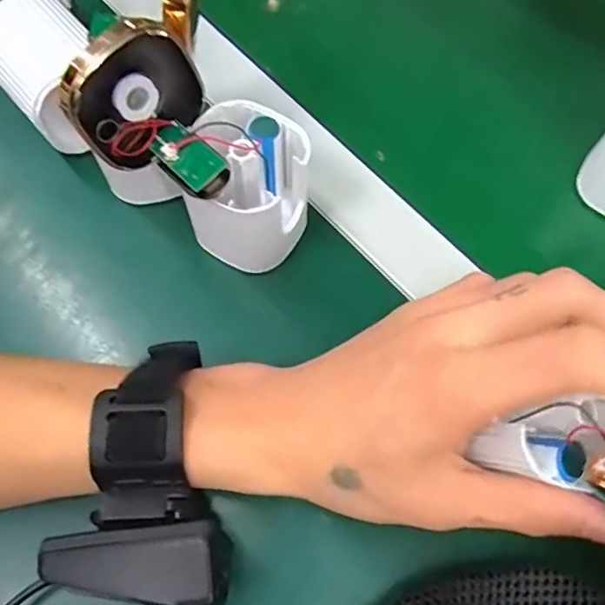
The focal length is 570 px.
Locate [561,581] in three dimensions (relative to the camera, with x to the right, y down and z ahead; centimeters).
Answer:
(10.7, 11.6, 23.5)

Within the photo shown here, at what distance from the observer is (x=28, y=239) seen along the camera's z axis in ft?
1.001

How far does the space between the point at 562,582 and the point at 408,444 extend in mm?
106

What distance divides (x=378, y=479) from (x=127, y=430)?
95 mm

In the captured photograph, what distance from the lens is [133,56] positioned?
217mm

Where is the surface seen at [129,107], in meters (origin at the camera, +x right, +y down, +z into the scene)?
(-0.071, -0.080, 0.233)

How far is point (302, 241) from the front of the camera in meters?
0.309

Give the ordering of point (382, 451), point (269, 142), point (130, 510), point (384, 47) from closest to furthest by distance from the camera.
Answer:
point (382, 451) < point (130, 510) < point (269, 142) < point (384, 47)

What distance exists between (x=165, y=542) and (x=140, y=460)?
33 millimetres

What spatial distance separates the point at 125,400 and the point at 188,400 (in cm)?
2.4

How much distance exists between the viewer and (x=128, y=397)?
0.220 meters

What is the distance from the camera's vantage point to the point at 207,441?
0.716 feet

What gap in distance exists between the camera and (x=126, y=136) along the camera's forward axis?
0.237m

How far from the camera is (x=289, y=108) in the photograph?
1.121ft

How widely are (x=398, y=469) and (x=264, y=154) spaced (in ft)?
0.497

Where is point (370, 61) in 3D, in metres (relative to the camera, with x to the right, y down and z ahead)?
(0.051, -0.180, 0.424)

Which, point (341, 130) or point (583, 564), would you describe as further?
point (341, 130)

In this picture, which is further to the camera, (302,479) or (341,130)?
(341,130)

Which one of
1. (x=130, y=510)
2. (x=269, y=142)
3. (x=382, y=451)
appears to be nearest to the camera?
(x=382, y=451)

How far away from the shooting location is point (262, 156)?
25.8 cm

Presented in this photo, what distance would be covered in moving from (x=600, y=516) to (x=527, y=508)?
0.077 feet

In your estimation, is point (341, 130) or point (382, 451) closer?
point (382, 451)

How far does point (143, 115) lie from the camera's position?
23.8 cm
